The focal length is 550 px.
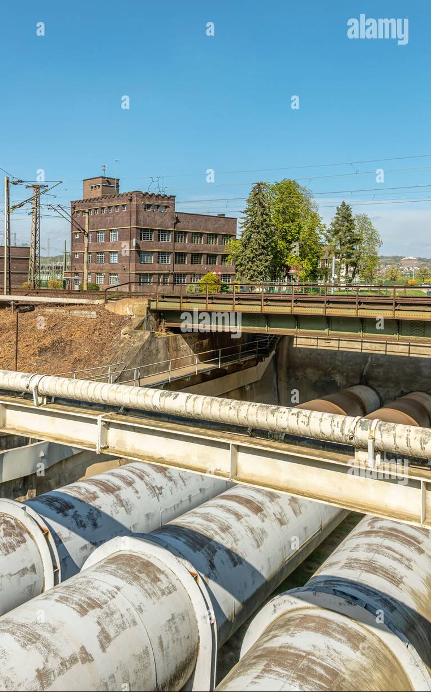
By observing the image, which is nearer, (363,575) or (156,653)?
(156,653)

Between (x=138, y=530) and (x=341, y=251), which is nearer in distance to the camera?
(x=138, y=530)

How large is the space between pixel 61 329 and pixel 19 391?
17.9 m

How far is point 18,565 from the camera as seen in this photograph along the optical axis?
1022 centimetres

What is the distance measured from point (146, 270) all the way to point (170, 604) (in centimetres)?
5620

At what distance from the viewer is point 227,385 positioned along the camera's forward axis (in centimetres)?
2766

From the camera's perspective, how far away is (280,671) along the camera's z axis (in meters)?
7.05

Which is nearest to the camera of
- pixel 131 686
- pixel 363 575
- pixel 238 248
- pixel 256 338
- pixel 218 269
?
pixel 131 686

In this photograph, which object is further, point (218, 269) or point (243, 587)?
point (218, 269)

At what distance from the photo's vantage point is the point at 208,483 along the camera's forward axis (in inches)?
605

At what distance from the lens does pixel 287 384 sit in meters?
31.7

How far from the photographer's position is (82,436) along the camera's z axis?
359 inches

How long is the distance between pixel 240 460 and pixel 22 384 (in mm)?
4221

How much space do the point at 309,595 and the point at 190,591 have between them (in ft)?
6.20

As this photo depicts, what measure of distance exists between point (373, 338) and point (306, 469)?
1520 cm

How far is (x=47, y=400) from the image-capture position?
959 centimetres

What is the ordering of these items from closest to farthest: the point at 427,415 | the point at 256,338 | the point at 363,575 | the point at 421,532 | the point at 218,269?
the point at 363,575 → the point at 421,532 → the point at 427,415 → the point at 256,338 → the point at 218,269

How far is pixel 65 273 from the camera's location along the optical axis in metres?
71.5

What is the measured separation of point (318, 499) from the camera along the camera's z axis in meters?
7.05

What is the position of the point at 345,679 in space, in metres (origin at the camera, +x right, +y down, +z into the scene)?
(1.68, 4.29, 7.02)

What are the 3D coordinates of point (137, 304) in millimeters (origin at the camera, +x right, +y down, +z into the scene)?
(-3821, -2015, 26686)

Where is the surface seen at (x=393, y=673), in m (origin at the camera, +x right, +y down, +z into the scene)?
(2.49, 4.58, 7.65)
